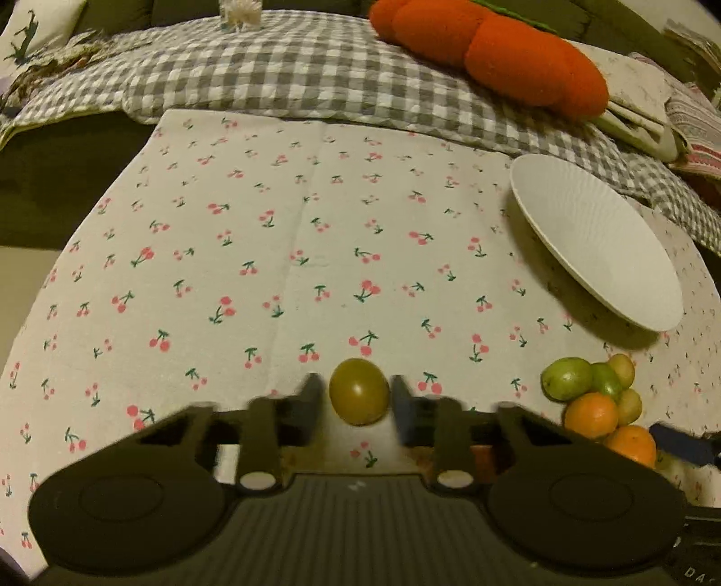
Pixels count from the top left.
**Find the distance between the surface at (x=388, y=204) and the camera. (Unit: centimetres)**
~25.7 centimeters.

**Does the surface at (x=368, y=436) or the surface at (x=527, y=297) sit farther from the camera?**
The surface at (x=527, y=297).

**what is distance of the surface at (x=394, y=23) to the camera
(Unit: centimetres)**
~30.9 centimeters.

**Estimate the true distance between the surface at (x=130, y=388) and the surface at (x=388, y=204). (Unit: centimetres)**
~22.2 centimeters.

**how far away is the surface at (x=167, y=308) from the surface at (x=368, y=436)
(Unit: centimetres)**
~13.6 centimeters.

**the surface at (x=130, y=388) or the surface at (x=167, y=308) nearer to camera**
The surface at (x=130, y=388).

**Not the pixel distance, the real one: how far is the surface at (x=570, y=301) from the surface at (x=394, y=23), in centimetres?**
~37.7 centimeters.

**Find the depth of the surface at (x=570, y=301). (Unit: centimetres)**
~22.6 centimeters.

